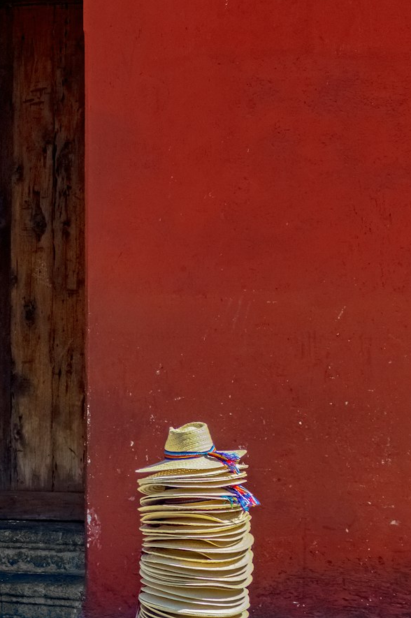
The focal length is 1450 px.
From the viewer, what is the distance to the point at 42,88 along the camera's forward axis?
745 centimetres

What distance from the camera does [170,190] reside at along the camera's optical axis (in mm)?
6637

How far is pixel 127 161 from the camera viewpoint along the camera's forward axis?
6.69m

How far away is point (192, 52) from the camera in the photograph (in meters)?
6.61

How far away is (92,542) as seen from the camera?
6706mm

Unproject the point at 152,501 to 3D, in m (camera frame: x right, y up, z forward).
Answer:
(-0.21, -0.76, 5.70)

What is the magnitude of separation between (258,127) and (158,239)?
686mm

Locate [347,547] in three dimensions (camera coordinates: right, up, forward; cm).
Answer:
(63, -107, 643)

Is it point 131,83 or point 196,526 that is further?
point 131,83

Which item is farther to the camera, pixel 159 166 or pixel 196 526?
pixel 159 166

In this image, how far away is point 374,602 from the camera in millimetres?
6404

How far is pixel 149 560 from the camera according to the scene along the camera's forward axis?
566cm

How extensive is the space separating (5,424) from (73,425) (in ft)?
1.27

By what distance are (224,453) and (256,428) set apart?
836 millimetres

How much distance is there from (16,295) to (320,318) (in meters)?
1.82

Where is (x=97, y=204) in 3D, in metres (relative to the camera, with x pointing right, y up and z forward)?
(-0.50, 0.48, 6.73)

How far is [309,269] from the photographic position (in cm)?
649

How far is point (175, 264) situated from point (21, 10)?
5.83 ft

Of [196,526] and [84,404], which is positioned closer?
[196,526]

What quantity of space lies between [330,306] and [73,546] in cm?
178

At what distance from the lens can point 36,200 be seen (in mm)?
7473
